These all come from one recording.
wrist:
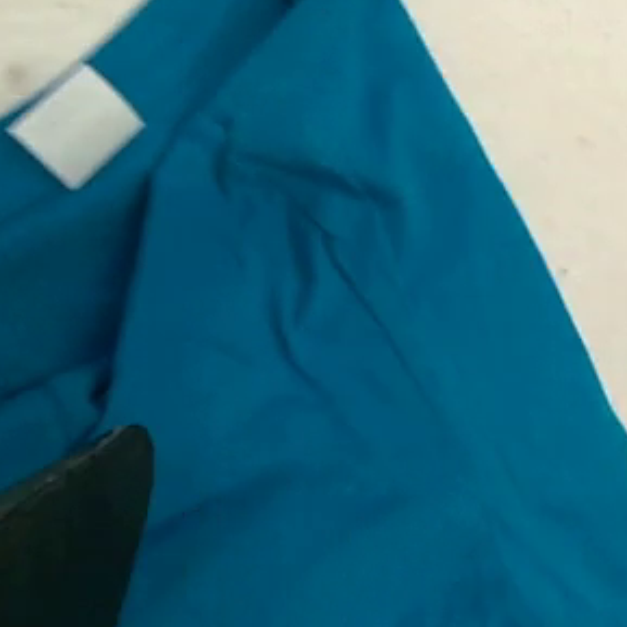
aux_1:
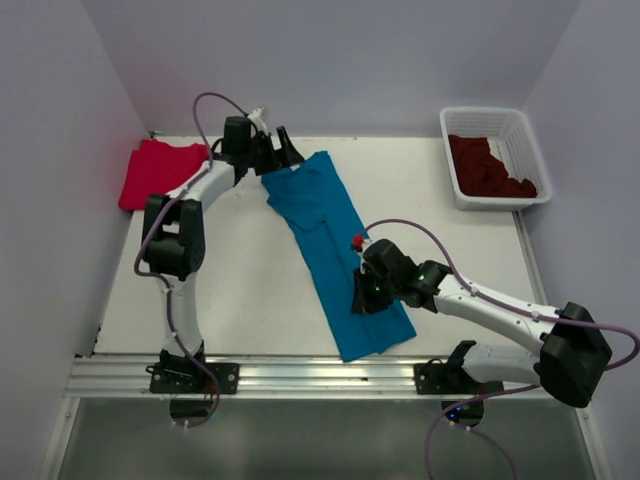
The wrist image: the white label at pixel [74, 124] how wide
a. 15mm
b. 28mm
b
